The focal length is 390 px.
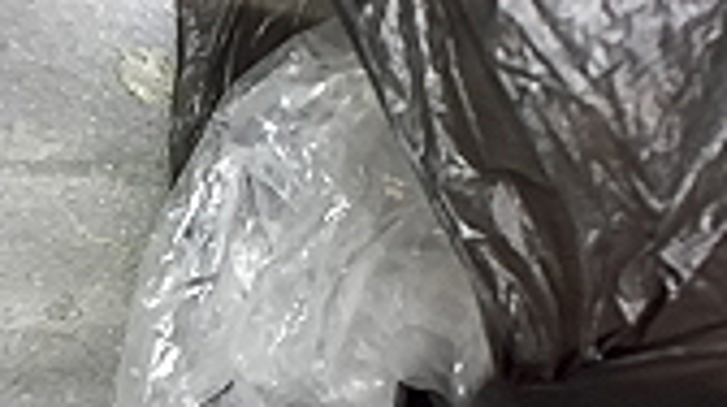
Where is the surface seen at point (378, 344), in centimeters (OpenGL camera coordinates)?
(0.5, -4.9, -13.7)

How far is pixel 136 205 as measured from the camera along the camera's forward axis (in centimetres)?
31.0

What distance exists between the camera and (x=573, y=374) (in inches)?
3.78

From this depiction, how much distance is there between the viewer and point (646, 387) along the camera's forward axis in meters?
0.091

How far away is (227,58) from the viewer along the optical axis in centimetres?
22.1

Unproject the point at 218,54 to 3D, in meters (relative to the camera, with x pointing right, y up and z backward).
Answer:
(-0.083, 0.086, -0.225)

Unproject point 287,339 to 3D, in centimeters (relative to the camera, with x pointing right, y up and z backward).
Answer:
(-3.0, -5.4, -15.6)

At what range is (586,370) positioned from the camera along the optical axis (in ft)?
0.314

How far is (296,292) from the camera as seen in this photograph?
0.154 meters

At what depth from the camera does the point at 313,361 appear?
0.149m

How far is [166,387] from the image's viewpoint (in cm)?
18.4

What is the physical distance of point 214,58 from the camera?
22.6cm
